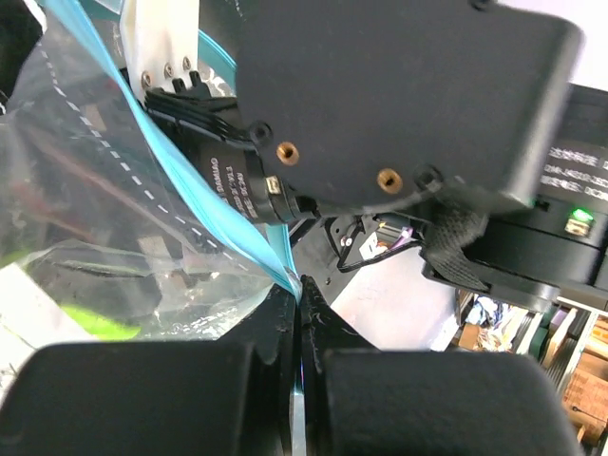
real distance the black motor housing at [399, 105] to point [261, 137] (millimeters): 38
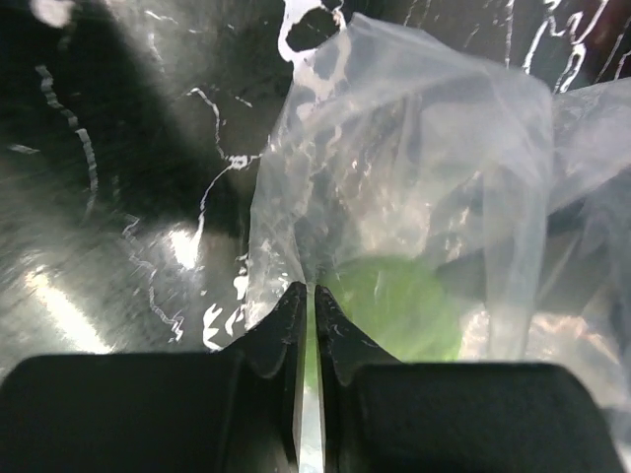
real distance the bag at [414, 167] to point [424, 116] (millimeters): 24
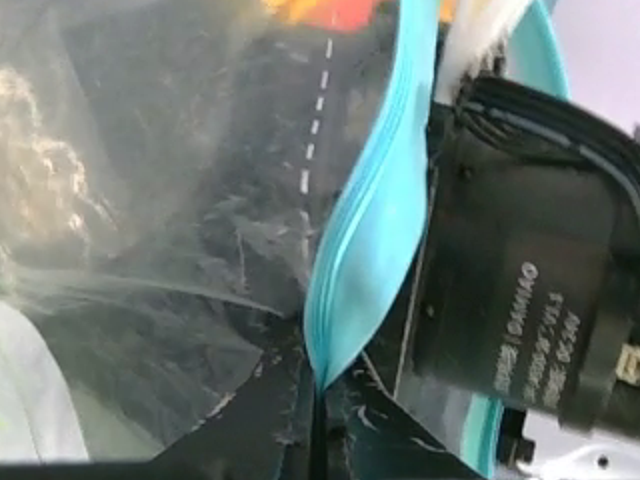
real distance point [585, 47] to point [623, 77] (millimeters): 40
